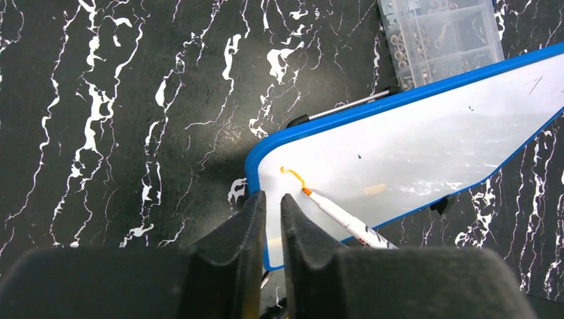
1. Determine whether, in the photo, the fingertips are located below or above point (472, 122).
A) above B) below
B
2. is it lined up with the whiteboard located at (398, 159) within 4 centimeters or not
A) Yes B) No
B
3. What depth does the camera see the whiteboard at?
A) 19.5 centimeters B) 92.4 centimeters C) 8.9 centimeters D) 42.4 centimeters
A
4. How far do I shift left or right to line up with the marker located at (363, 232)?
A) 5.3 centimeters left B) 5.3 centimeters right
B
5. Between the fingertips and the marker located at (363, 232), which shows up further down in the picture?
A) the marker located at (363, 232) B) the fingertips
A
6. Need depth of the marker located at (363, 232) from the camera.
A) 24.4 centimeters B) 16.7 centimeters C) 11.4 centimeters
B
